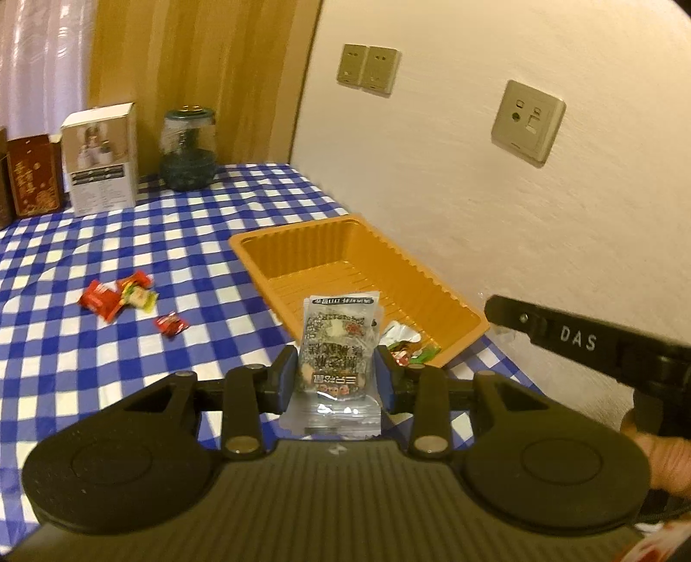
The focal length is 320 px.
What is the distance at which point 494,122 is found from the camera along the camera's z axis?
0.35 meters

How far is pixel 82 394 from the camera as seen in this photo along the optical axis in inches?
9.25

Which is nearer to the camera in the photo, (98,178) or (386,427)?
(386,427)

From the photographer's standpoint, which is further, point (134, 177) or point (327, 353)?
point (134, 177)

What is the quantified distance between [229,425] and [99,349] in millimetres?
328

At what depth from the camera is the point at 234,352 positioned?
331 millimetres

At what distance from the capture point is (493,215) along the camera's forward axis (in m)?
0.39

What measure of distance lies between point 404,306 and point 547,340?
315mm

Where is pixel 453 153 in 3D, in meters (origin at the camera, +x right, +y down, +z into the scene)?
(0.170, -0.172, 0.423)

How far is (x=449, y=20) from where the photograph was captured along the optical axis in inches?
13.88

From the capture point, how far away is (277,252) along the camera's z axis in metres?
0.43

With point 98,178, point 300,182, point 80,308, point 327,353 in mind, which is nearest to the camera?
point 327,353

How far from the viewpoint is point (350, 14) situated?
1.694ft

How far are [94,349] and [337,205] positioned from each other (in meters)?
0.53

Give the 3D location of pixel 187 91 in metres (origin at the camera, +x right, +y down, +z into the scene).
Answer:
(-0.321, -0.390, 0.562)

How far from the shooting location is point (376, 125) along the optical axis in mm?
541

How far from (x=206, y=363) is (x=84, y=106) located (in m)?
0.59
